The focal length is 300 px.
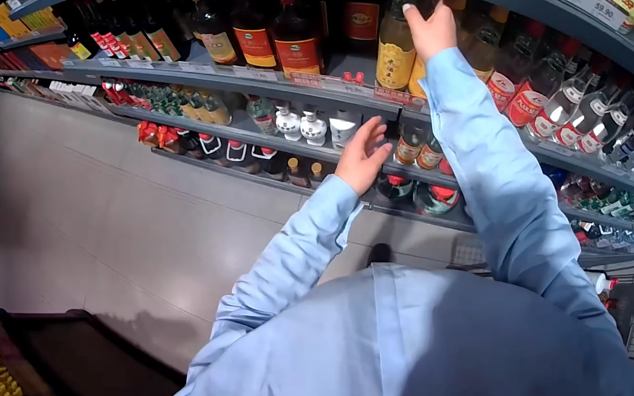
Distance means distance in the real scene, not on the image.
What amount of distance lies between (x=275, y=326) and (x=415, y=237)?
1.181 meters

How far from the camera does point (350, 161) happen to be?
1.338ft

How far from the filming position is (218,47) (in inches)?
20.98

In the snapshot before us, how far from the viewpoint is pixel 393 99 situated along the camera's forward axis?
0.535 metres

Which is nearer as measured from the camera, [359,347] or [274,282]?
[359,347]

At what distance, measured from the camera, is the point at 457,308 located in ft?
0.738

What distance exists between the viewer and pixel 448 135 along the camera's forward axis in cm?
34.1

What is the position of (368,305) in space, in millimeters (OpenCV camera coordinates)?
(49, 104, 270)

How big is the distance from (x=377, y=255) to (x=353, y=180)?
0.948 metres

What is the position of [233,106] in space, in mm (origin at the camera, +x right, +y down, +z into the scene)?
(-284, -303, 936)

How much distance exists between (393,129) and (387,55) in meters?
0.408

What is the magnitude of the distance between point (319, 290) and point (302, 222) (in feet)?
0.434

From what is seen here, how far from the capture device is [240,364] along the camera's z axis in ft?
0.702

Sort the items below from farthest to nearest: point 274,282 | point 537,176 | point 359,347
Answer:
point 274,282, point 537,176, point 359,347

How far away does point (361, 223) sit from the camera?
4.256 ft

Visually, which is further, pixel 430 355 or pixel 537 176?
pixel 537 176

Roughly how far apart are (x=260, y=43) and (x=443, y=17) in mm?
362

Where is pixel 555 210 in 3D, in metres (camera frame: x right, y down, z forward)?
(0.271, 0.023, 0.259)

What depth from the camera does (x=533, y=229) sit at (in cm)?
26.8

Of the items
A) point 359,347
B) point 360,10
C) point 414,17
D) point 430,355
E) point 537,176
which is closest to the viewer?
point 430,355

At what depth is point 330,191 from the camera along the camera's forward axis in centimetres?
40.0

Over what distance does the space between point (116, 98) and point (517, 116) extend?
1.326 meters

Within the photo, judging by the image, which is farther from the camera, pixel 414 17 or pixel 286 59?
pixel 286 59
